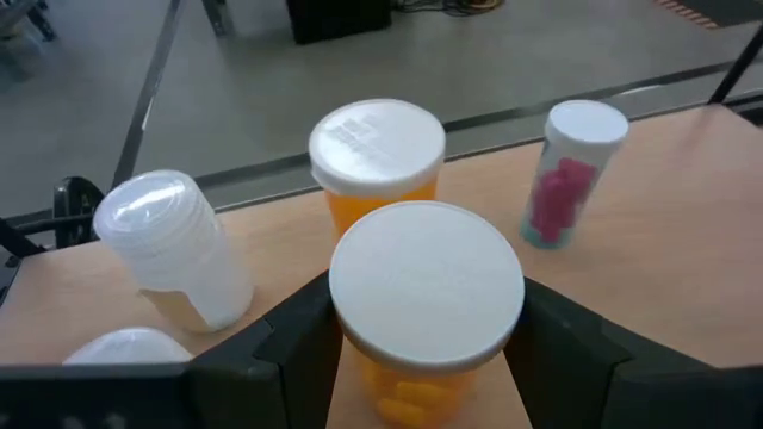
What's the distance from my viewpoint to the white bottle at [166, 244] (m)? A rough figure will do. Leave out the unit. 0.12
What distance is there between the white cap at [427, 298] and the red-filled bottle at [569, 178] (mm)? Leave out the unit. 88
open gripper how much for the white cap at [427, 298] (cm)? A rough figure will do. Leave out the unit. 4
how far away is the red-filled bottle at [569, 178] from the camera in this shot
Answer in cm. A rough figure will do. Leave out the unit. 14
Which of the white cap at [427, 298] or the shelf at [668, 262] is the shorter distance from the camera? white cap
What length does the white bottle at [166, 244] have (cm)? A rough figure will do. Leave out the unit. 7
